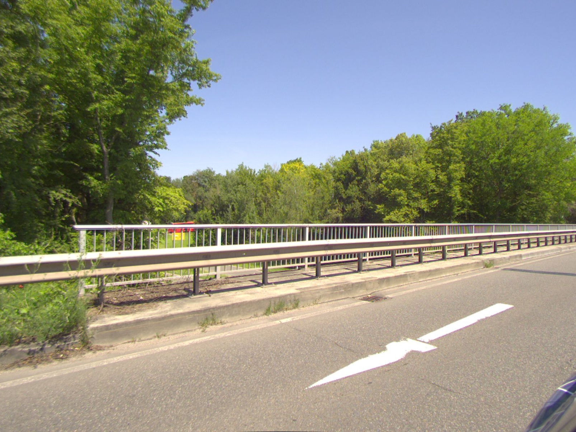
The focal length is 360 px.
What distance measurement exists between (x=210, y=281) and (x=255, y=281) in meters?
4.99

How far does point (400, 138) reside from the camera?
41.9 metres

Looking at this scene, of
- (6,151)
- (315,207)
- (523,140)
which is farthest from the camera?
(315,207)

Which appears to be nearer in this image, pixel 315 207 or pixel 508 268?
pixel 508 268

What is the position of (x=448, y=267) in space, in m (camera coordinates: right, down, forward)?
(4.16, 1.28, 9.35)

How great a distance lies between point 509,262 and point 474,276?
4025mm

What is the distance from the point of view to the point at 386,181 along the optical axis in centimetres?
3829

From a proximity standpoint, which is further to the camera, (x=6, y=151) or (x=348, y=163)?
(x=348, y=163)

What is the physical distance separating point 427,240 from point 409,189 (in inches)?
1152

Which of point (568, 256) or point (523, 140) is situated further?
point (523, 140)

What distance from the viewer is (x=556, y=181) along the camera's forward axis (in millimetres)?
38033

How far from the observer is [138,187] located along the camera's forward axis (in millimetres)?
19056

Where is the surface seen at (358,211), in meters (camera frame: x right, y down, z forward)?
(7.94, -0.51, 40.79)

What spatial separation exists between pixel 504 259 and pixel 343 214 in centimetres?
3796

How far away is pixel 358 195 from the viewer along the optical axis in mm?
41657

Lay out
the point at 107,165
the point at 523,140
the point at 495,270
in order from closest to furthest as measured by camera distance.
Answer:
1. the point at 495,270
2. the point at 107,165
3. the point at 523,140

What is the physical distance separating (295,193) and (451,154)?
64.9 ft

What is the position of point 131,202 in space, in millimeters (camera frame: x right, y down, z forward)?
(-7090, -600, 16010)

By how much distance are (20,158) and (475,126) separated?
41.3 meters

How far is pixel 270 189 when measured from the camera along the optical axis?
63608 millimetres

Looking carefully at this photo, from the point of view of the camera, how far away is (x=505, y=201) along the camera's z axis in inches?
1595

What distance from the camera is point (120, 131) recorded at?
13.0 meters

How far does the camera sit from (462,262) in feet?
32.7
